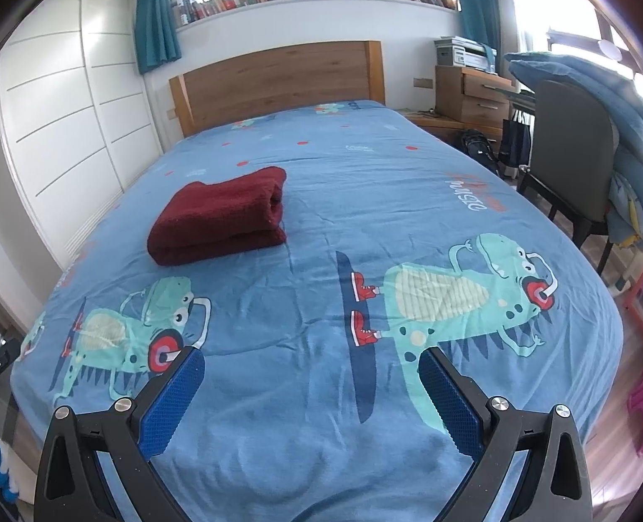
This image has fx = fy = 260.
farther target (the spot at (266, 53), the folded cloth) - The spot at (266, 53).
bed (x, y) - (402, 188)
distance from camera to the spot at (236, 145) - 99.6 cm.
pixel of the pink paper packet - No pink paper packet in this image.
depth to the spot at (301, 322) - 30.1 cm.
